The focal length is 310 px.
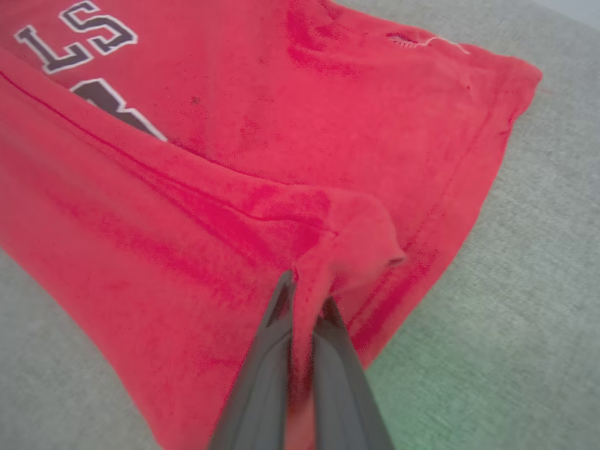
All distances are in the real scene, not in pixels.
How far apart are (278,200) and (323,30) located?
11.0cm

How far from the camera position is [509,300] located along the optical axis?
135 millimetres

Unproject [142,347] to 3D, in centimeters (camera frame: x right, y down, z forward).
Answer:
(-6.8, 5.3, 13.2)

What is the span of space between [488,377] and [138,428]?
0.486ft

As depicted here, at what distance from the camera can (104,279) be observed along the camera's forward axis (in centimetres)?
14.1

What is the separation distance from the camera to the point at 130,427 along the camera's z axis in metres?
0.130

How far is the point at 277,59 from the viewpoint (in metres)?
0.172

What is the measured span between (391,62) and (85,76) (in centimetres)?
17.8

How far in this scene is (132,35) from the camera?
0.187 m

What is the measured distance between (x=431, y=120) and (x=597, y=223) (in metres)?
0.093

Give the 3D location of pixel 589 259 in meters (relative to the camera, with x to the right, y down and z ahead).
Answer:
(0.132, 0.016, 0.140)

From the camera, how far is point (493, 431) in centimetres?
12.0

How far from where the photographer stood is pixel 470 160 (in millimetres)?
149

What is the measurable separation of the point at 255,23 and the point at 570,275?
0.208 meters

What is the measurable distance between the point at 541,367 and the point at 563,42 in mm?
195

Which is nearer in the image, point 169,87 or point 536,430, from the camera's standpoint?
point 536,430

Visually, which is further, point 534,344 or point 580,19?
point 580,19

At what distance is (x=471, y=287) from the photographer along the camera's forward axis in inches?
5.38

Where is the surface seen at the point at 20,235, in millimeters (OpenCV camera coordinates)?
(-144, 6, 153)

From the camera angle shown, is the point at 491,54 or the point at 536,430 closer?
the point at 536,430

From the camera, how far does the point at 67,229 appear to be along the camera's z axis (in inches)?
5.89
